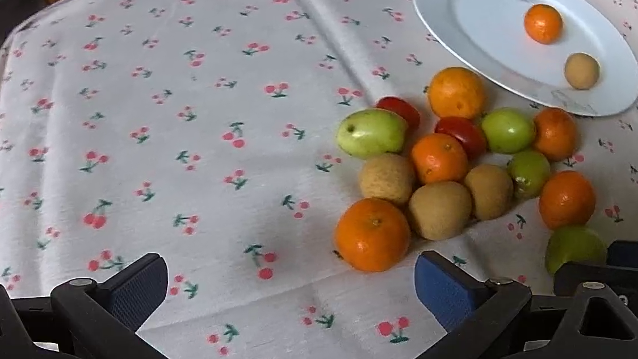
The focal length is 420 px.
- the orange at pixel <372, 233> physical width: 0.032 m
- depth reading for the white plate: 0.316 m
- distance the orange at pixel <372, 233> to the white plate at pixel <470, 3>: 0.242 m
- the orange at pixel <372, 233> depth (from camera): 0.174 m
